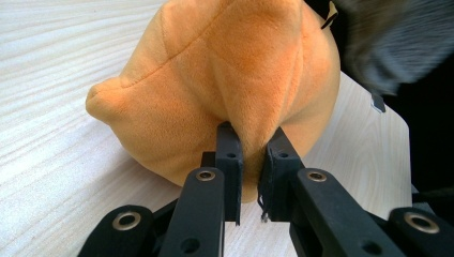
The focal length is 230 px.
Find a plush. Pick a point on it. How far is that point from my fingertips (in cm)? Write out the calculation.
Where the fingertips would meet: at (246, 144), depth ≈ 11.4 cm
Plush: at (233, 61), depth ≈ 8.2 cm
Ahead = object depth - fingertip depth = 8.2 - 11.4 = -3.2 cm
Right of the fingertips ≈ -0.7 cm
Down from the fingertips ≈ -3.1 cm
Straight-line distance = sqrt(ahead^2 + right^2 + down^2) = sqrt((-3.2)^2 + (-0.7)^2 + (-3.1)^2) = 4.5 cm
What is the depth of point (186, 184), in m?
0.07
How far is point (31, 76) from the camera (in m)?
0.16
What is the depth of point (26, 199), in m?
0.12
